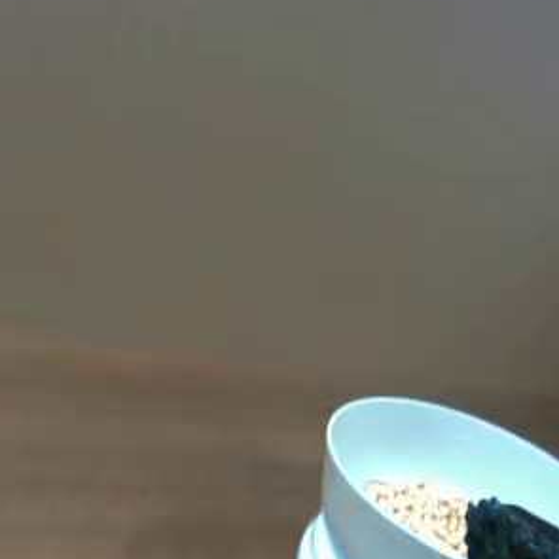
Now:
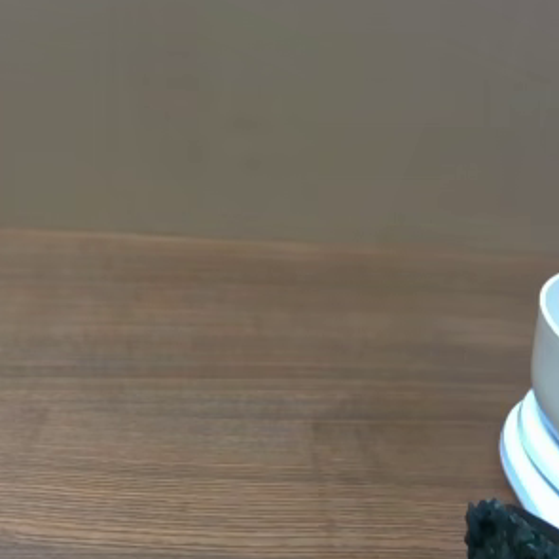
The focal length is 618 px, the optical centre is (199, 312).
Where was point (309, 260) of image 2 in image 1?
[146, 373]
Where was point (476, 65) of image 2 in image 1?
[297, 213]
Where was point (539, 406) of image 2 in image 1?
[327, 527]
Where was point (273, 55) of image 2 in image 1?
[122, 185]
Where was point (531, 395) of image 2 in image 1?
[321, 515]
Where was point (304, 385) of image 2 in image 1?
[126, 501]
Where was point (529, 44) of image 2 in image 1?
[340, 201]
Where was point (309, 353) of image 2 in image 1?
[135, 467]
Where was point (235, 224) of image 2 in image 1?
[78, 333]
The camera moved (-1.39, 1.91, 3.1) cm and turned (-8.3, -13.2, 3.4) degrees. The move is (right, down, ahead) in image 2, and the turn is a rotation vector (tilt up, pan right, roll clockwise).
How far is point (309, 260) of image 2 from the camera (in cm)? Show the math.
In image 1: (146, 373)
Lens distortion: small
With the camera's turn undone = (146, 373) rotated by (8.3, 13.2, -3.4) degrees = (290, 282)
Parallax in y = 282 − 260 = 22 px
Pixels from centre = 282 − 312 = -30 px
Depth = (focal length × move down − pixels from centre × move ahead) ÷ parallax = (618 × 1.91 − (-30) × 3.1) ÷ 22 = (1180.38 − (-93)) ÷ 22 = 1273.38 ÷ 22 = 57.9 cm
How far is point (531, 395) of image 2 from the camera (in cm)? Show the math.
In image 1: (321, 515)
Lens distortion: small
With the camera's turn undone = (321, 515) rotated by (8.3, 13.2, -3.4) degrees = (481, 419)
Parallax in x = 481 − 531 = -50 px
Pixels from centre = 481 − 199 = 282 px
Depth = (focal length × move right − pixels from centre × move ahead) ÷ parallax = (618 × (-1.39) − 282 × 3.1) ÷ (-50) = (-859.02 − 874.2) ÷ (-50) = -1733.22 ÷ (-50) = 34.7 cm
